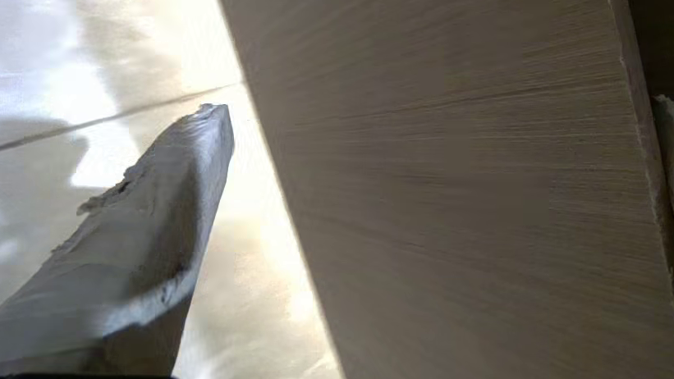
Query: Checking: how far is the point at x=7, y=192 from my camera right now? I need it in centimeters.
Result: Roughly 44.2 cm
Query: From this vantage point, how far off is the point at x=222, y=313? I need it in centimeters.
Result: Roughly 51.1 cm
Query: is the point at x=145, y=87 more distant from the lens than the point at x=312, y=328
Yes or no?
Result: No
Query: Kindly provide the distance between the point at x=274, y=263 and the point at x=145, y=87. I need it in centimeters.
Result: Roughly 19.7 cm
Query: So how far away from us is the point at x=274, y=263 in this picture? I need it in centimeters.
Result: Roughly 52.2 cm
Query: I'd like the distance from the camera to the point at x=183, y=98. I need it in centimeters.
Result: Roughly 47.7 cm
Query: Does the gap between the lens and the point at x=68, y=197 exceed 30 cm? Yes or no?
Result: Yes
